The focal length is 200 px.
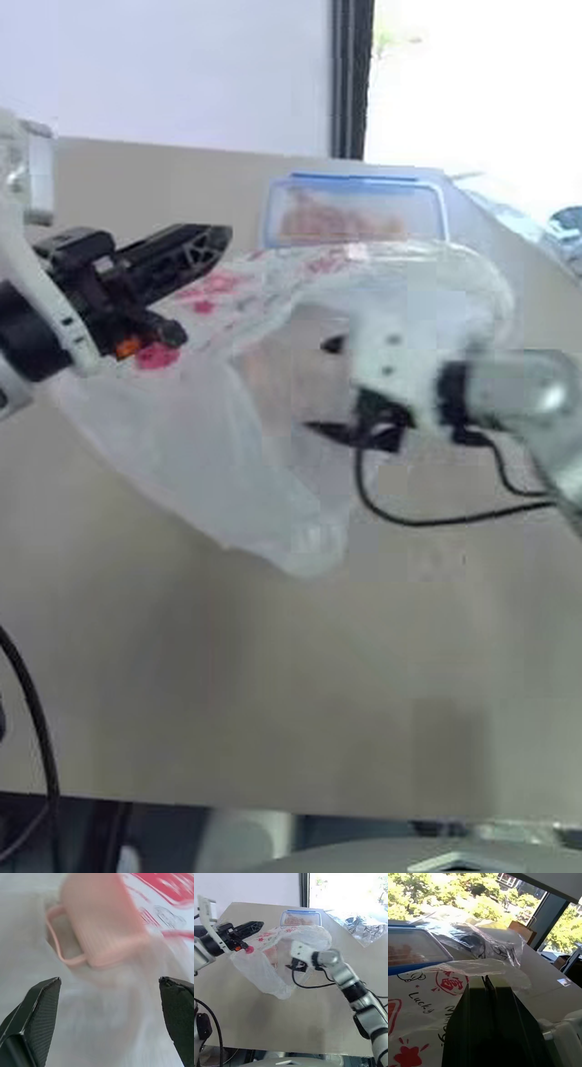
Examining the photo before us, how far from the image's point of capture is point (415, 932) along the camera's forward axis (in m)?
0.45

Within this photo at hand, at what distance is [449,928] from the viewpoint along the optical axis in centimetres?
63.2

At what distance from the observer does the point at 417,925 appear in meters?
0.57

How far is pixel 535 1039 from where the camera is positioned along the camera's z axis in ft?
0.21

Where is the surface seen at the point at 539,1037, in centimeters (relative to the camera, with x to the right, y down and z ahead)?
(1.7, 2.2, 6.4)

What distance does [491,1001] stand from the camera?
76 millimetres

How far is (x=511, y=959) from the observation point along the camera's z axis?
638 mm

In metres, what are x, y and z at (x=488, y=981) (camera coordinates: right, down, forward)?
(0.001, 0.005, 0.092)

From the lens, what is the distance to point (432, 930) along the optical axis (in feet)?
1.91

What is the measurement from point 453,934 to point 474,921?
0.17 m

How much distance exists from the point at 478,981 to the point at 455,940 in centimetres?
51.3

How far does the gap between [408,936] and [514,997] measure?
0.40m

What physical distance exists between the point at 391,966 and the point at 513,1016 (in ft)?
0.92

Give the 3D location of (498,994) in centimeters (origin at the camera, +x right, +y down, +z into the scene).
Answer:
(0.5, 1.0, 7.7)

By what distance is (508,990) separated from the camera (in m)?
0.08

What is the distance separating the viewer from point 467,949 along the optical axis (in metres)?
0.58
